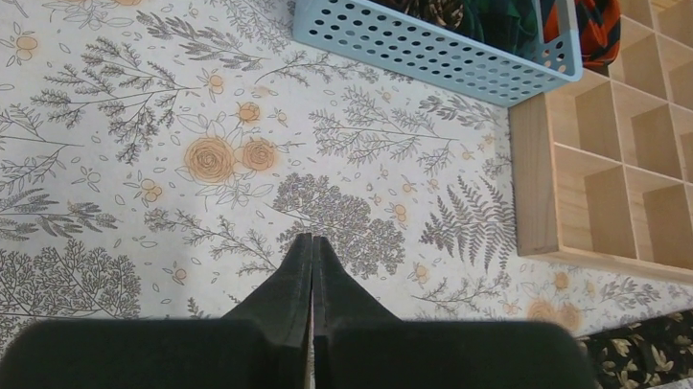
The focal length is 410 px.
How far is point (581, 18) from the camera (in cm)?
47.0
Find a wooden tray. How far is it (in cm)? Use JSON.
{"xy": [619, 136], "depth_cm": 46.4}
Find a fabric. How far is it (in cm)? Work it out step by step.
Position in the image: (656, 352)
Edges: (651, 319), (657, 385)
Span in pixels = sqrt((657 - 651)^2 + (385 - 319)^2) = 66 px
Actual span ≈ 7.0 cm
Distance from the camera = focal length * actual span / span in pixels = 410 * 7.0 / 66 = 43.5 cm
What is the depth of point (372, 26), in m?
0.359
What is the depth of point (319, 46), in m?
0.395
